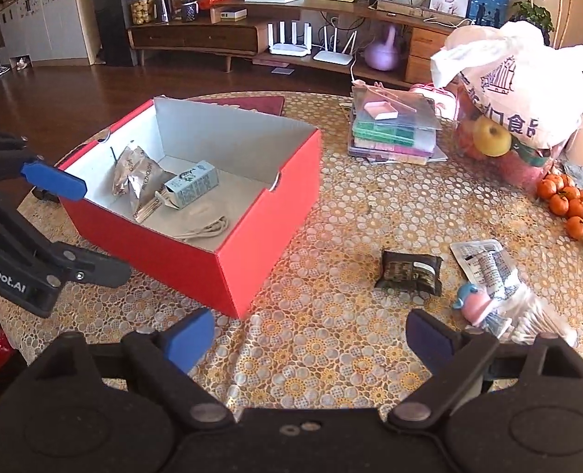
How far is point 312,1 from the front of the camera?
158.8 cm

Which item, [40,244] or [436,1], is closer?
[40,244]

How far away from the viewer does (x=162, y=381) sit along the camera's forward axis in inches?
2.60

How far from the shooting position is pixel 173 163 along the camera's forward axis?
529 millimetres

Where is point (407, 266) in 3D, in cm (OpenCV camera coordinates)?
(12.1, 3.1, 34.8)

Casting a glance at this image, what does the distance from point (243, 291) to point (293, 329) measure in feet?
0.20

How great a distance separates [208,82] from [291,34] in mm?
582

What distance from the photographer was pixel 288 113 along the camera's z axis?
0.63m

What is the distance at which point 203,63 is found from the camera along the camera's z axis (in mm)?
2156

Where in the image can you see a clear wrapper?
(484,261)

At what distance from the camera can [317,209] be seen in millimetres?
451

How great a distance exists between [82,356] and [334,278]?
0.32m

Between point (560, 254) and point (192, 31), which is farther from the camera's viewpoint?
point (192, 31)

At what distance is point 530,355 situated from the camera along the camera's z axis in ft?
0.22

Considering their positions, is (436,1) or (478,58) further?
(436,1)

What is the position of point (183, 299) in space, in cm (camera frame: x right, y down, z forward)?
(-11.9, 6.9, 36.2)

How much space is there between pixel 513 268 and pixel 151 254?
398mm

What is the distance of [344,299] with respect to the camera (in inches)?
14.09
